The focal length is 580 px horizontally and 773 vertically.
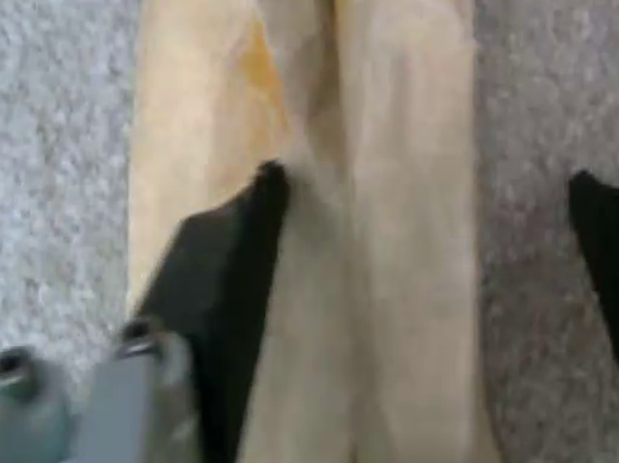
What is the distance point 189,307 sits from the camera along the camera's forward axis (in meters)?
0.09

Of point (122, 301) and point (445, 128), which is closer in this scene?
point (445, 128)

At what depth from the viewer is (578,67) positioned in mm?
127

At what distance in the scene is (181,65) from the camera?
137mm

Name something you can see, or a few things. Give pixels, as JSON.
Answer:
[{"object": "crumpled tan paper bag", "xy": [332, 142]}]

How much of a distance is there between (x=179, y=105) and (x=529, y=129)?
80 millimetres

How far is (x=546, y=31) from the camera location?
0.422 ft

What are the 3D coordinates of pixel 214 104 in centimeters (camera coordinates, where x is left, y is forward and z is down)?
(2.1, 13.3, -2.1)

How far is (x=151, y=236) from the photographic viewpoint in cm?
13.8

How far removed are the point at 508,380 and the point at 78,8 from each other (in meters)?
0.13

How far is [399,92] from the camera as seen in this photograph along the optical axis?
7.4 cm

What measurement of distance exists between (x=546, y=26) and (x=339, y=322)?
0.229ft

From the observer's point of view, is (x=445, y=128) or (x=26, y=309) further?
(x=26, y=309)

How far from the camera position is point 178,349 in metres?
0.08

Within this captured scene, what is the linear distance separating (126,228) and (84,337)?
0.02m

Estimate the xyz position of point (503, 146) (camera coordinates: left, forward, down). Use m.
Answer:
(-0.045, 0.131, -0.015)

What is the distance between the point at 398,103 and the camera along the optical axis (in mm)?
74

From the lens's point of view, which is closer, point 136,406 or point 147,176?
point 136,406
